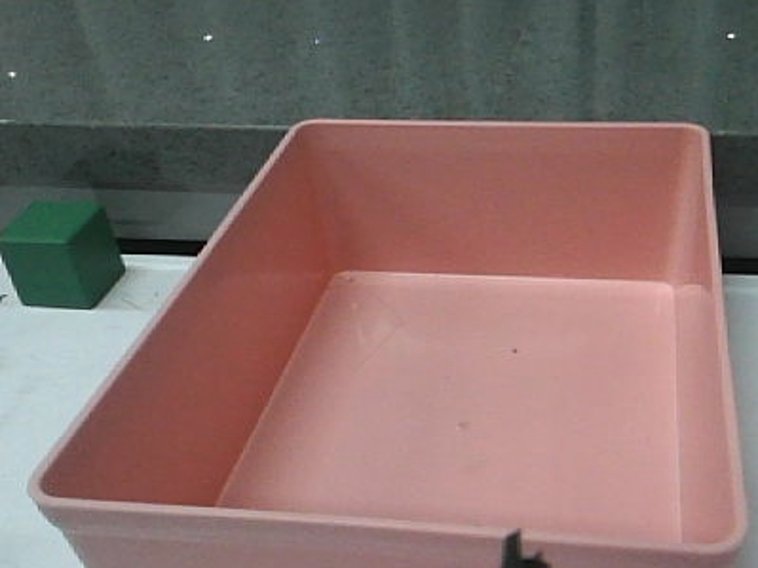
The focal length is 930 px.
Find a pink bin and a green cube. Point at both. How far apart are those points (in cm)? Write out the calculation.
Pink bin: at (445, 339), depth ≈ 54.4 cm
Green cube: at (61, 259), depth ≈ 57.1 cm
Offset in the image plane ≈ 23.9 cm
Depth offset = 57.1 - 54.4 = 2.7 cm
Total distance = √(offset in the image plane² + depth offset²) = √(23.9² + 2.7²) = 24.1 cm
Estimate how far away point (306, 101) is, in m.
0.599
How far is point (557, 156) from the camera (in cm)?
53.9
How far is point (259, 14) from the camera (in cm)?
74.8
